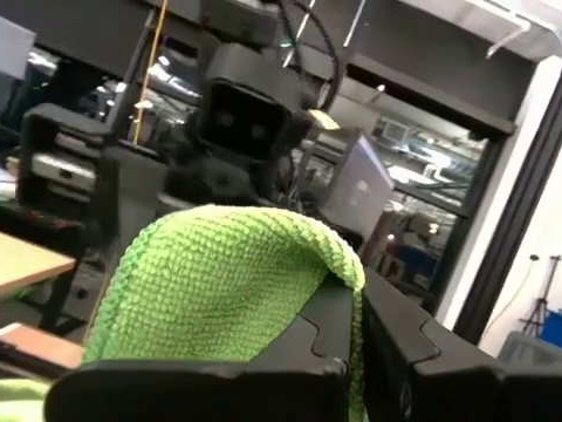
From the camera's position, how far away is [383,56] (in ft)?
10.133

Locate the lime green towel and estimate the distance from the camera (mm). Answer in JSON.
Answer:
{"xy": [334, 264], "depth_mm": 89}

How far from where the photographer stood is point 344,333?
0.064 m

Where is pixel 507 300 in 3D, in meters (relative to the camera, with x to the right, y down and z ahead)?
(1.683, 0.666, 2.677)

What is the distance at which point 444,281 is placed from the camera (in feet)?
10.865

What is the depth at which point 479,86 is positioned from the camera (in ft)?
9.877

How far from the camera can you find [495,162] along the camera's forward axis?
309.8 cm

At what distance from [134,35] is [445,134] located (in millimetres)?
2705

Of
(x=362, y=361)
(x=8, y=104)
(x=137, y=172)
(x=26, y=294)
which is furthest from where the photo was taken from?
(x=8, y=104)

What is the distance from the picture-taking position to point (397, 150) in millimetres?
3357

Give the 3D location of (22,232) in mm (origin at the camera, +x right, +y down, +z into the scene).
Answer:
(-1131, 96, 1742)

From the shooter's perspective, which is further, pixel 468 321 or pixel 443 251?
pixel 443 251

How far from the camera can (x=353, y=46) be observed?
311.1cm

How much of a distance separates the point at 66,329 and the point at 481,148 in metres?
3.462

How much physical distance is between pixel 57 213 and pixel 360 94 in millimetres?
3426

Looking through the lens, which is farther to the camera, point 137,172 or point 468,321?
point 468,321

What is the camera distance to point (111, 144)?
188mm

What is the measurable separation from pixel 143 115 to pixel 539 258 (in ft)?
10.751
